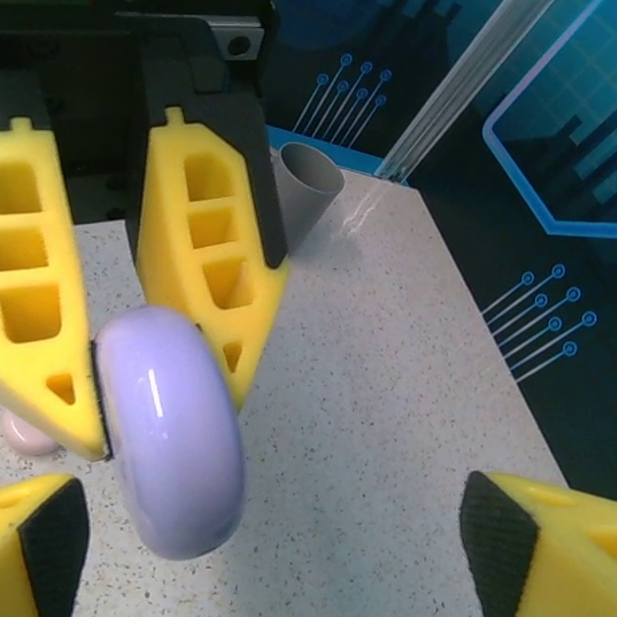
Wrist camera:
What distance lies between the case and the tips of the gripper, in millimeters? 23 mm.
